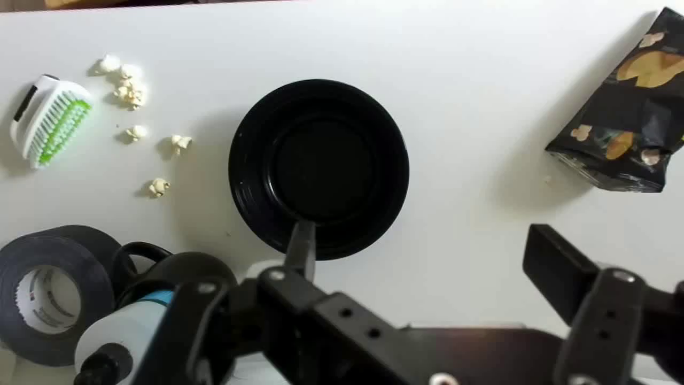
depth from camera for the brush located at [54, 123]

About 425 mm

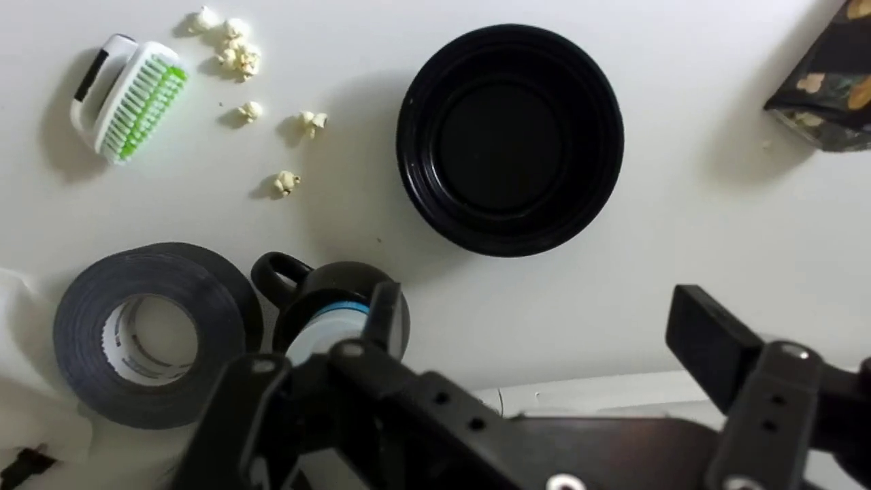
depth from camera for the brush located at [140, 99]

About 397 mm

